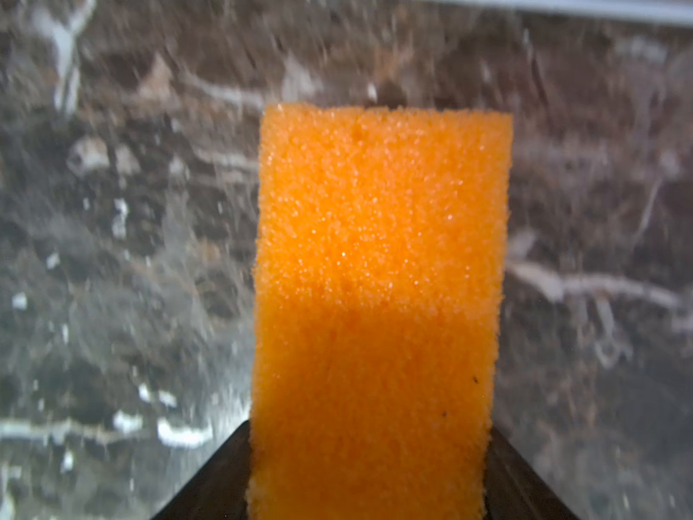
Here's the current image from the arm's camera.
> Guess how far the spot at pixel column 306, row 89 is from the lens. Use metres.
Roughly 0.104 metres.
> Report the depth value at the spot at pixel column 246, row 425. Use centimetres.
Its depth is about 8.6 centimetres.
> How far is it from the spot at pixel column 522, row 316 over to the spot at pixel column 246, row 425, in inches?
Estimated: 3.6 inches.
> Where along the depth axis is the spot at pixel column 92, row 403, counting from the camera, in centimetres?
Roughly 11.4 centimetres.
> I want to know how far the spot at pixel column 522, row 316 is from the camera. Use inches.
Close to 3.6 inches.
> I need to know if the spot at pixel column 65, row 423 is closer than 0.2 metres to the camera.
yes
